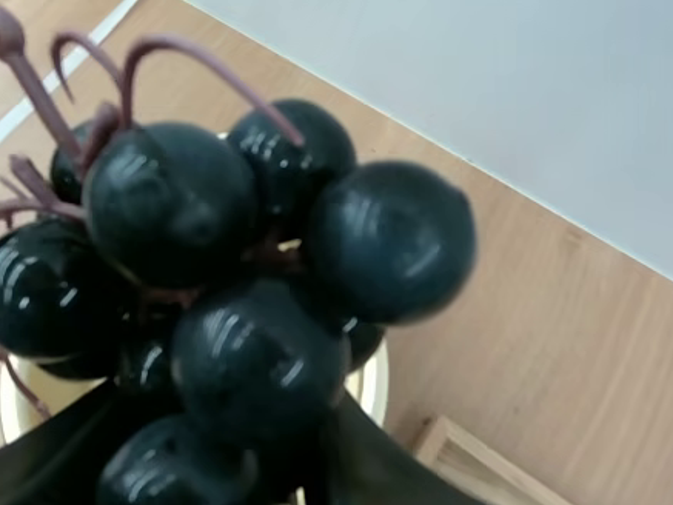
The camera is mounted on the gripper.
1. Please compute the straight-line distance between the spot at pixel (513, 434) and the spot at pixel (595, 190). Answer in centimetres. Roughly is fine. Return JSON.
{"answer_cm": 14}
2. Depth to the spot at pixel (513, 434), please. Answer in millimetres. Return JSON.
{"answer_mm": 323}
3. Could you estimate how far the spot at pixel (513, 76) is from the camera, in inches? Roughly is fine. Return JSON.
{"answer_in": 12}
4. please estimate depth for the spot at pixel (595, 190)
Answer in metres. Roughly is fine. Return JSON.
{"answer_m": 0.34}
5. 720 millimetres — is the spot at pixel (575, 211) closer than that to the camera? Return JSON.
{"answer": true}
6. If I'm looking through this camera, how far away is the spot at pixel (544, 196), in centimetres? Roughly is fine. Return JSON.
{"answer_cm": 37}
